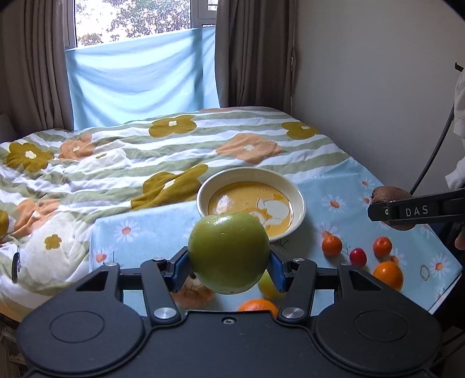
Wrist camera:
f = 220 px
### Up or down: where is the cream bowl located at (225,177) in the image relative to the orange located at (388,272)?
Up.

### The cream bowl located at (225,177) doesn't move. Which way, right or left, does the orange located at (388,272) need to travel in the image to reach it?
Left.

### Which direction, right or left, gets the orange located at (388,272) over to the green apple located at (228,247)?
Left.

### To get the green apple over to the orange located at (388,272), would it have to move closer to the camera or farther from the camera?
Farther.

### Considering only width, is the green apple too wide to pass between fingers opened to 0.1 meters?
No.

